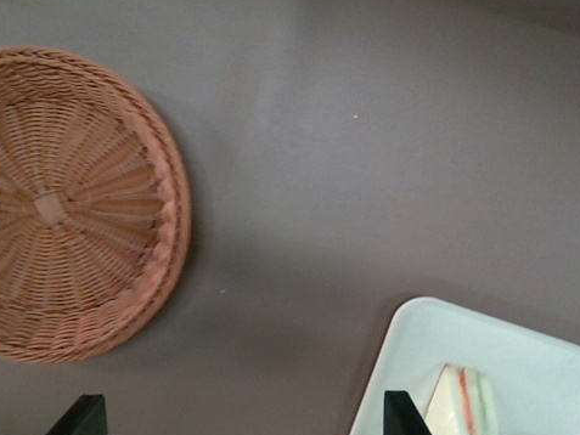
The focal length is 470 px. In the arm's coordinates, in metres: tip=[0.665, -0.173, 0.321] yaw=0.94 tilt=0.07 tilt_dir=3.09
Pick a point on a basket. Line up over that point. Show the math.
Basket: at (37, 202)
Spot straight below the gripper: (276, 244)
Gap right in the image: about -0.243 m
Gap up in the image: about 0.046 m
Image right, in the arm's axes = (cos(yaw), sin(yaw)) = (cos(0.94), sin(0.94)) = (0.590, 0.808)
Image up, in the arm's axes = (-sin(yaw), cos(yaw)) = (-0.808, 0.590)
Move = gap right * image right + gap up * image up = -0.243 * (0.590, 0.808) + 0.046 * (-0.808, 0.590) = (-0.181, -0.169) m
New position = tip + move = (0.665, -0.173) + (-0.181, -0.169) = (0.484, -0.342) m
Distance to move = sqrt((-0.181)^2 + (-0.169)^2) = 0.248 m
Lined up to begin with (within 0.02 m)? 0.248 >= 0.02, so no
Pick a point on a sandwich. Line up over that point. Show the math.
Sandwich: at (469, 408)
Spot straight below the gripper: (276, 244)
Gap right in the image: about 0.199 m
Gap up in the image: about -0.171 m
Image right, in the arm's axes = (cos(yaw), sin(yaw)) = (cos(0.94), sin(0.94)) = (0.590, 0.808)
Image up, in the arm's axes = (-sin(yaw), cos(yaw)) = (-0.808, 0.590)
Move = gap right * image right + gap up * image up = 0.199 * (0.590, 0.808) + (-0.171) * (-0.808, 0.590) = (0.256, 0.060) m
New position = tip + move = (0.665, -0.173) + (0.256, 0.060) = (0.921, -0.113) m
Distance to move = sqrt(0.256^2 + 0.060^2) = 0.263 m
Lined up to begin with (within 0.02 m)? 0.263 >= 0.02, so no
